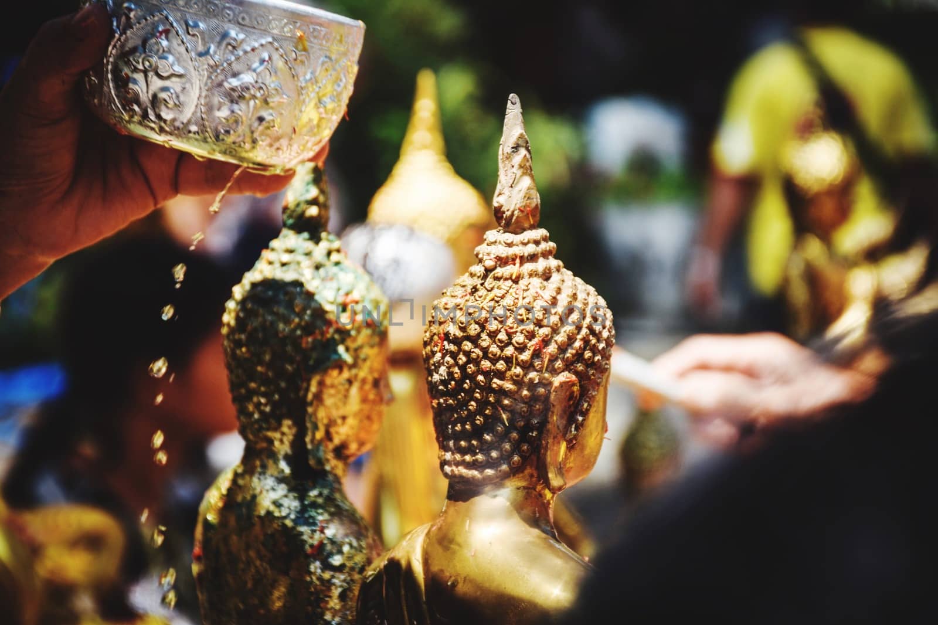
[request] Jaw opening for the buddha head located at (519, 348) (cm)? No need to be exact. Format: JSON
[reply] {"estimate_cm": 7}
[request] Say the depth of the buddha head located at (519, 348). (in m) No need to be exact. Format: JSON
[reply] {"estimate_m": 0.47}
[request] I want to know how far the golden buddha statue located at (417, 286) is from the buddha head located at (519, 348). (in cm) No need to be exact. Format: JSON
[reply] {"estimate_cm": 29}
